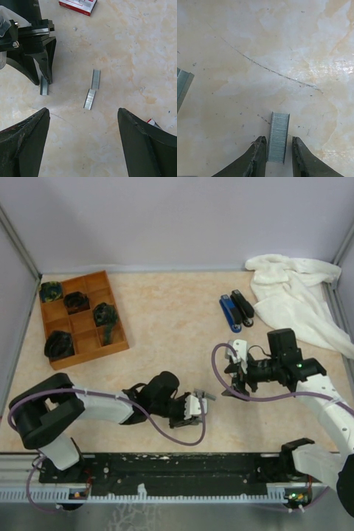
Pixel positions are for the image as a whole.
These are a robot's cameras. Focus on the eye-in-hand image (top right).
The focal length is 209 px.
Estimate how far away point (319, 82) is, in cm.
15.6
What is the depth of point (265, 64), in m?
0.159
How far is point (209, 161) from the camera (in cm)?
15.5
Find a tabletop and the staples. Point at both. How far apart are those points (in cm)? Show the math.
Tabletop: pixel (341, 58), depth ≈ 15.7 cm
Staples: pixel (278, 137), depth ≈ 15.3 cm
Offset across the image ≈ 7.6 cm
Depth offset = 15.7 - 15.3 = 0.4 cm
Straight-line distance = sqrt(offset across the image^2 + depth offset^2) = sqrt(7.6^2 + 0.4^2) = 7.6 cm
